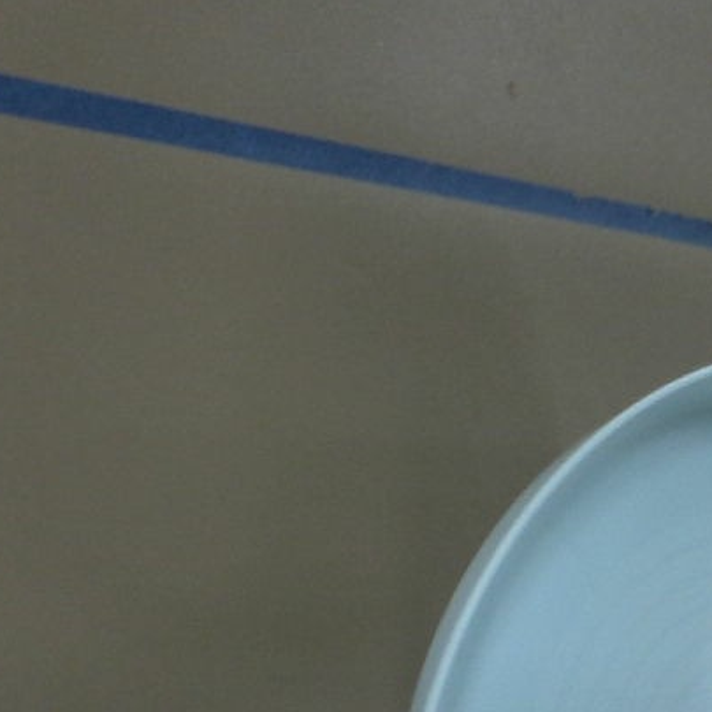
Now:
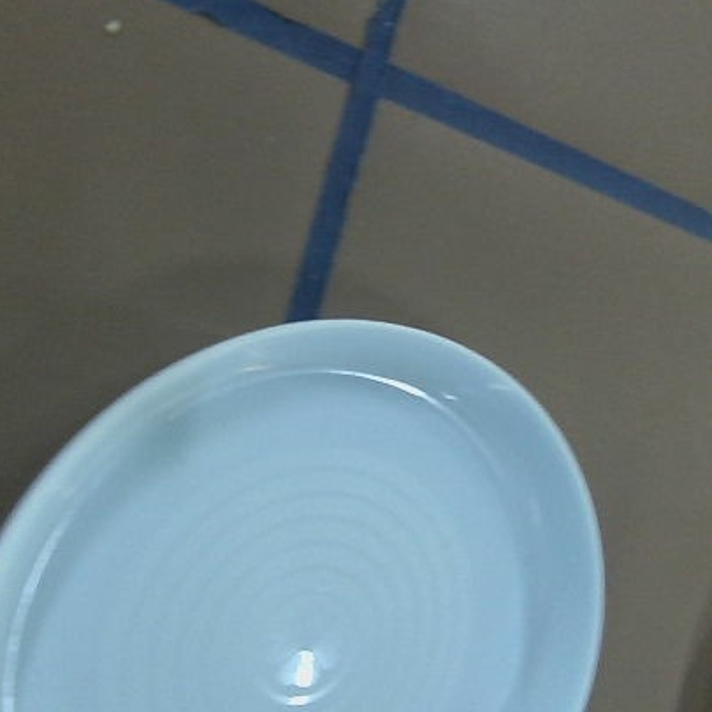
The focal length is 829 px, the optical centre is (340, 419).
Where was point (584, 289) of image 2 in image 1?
out of view
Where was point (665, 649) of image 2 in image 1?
out of view
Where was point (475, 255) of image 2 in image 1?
out of view
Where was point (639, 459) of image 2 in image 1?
out of view
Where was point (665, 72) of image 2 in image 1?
out of view
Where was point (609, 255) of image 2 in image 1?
out of view
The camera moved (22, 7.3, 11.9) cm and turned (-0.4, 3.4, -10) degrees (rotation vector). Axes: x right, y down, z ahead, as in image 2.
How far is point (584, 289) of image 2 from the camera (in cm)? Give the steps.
Match in image 1: out of view, so can't triangulate
Depth by eye ≈ 26.7 cm
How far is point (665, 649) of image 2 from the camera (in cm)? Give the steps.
Match in image 1: out of view, so can't triangulate
Depth by eye ≈ 29.6 cm
